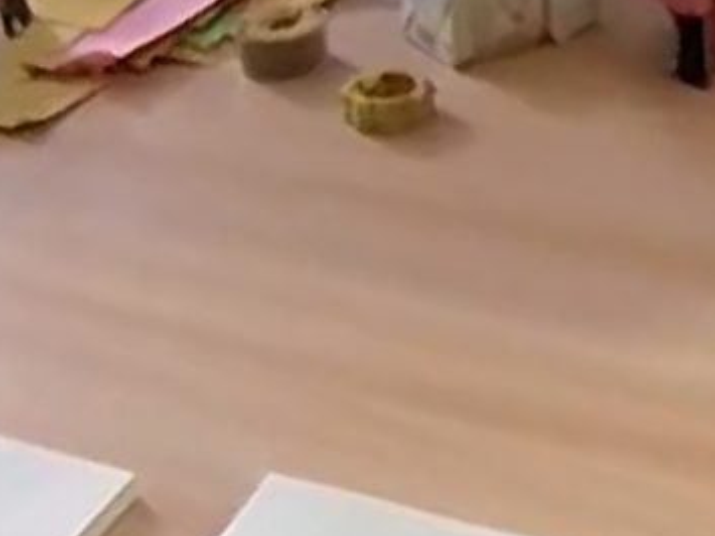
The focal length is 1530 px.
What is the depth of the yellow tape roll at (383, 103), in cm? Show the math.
Edge pixels: (341, 103), (436, 103)
Physical span ≈ 6.9 cm
Apparent span = 436 − 341 = 95 px
Depth = focal length × physical span / apparent span = 1530 × 6.9 / 95 = 111.1 cm
